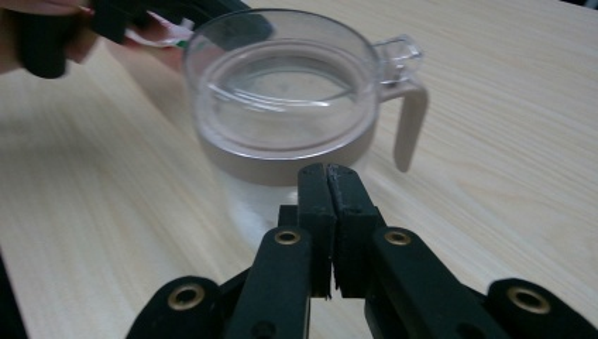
In camera coordinates, the surface at column 157, row 185 has a depth of 21 centimetres.
In camera coordinates, the surface at column 326, row 174 has a depth of 10 centimetres.
In camera coordinates, the surface at column 105, row 325 has a depth of 16 centimetres.
In camera coordinates, the surface at column 178, row 266 has a depth of 18 centimetres.
In camera coordinates, the surface at column 356, row 254 has a depth of 8 centimetres.
In camera coordinates, the surface at column 494, row 219 has a depth of 19 centimetres.
